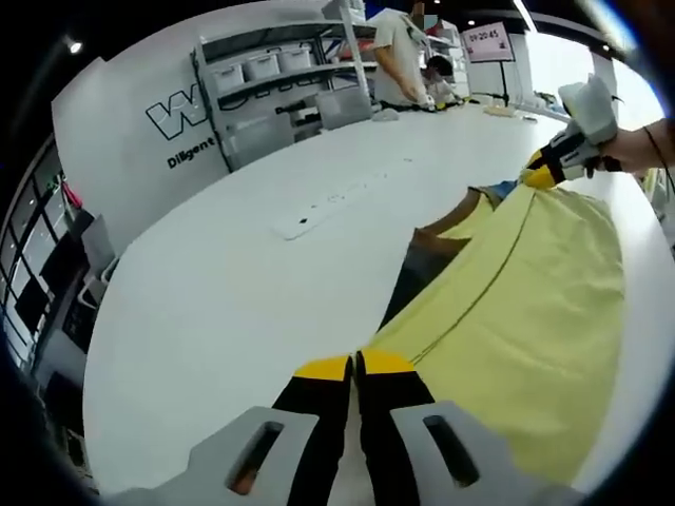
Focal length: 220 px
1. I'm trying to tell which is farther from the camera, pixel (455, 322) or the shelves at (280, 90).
The shelves at (280, 90).
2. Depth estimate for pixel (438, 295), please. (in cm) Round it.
14 cm.
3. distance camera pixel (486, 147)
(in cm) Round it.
38 cm.
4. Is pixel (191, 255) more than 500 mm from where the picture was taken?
No.
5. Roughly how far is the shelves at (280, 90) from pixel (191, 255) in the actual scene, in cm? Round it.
257 cm.
